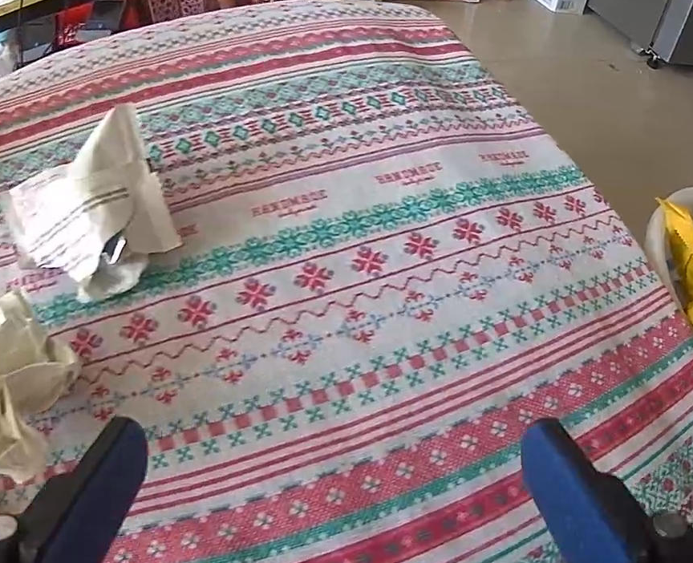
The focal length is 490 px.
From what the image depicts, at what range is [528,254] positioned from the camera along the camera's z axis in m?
0.248

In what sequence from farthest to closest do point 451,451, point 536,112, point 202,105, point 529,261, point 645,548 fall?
point 536,112
point 202,105
point 529,261
point 451,451
point 645,548

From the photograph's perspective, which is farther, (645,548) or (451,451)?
(451,451)

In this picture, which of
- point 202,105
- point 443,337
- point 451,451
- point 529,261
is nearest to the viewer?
point 451,451

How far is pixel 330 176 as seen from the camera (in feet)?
0.886

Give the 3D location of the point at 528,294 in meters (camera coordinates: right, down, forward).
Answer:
(0.091, 0.006, 0.234)

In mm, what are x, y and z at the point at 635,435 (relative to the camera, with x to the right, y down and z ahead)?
(135, 71, 193)

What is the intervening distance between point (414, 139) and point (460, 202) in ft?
0.182

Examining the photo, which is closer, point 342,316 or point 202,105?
point 342,316

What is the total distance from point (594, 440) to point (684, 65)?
1468 mm

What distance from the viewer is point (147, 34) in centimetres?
35.6

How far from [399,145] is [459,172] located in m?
0.040

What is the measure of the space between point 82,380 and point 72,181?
9.4cm

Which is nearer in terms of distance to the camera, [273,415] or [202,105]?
[273,415]

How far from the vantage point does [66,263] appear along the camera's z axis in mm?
212

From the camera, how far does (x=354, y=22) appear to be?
376mm

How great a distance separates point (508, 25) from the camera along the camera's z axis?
1093 millimetres

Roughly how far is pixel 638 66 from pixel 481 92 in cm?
108.2

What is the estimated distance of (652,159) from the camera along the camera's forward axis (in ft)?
2.722

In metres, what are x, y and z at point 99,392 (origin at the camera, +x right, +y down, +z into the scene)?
(-0.108, 0.048, 0.193)

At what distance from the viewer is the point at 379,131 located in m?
0.295

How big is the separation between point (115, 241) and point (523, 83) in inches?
37.18

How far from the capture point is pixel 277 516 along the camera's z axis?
171mm
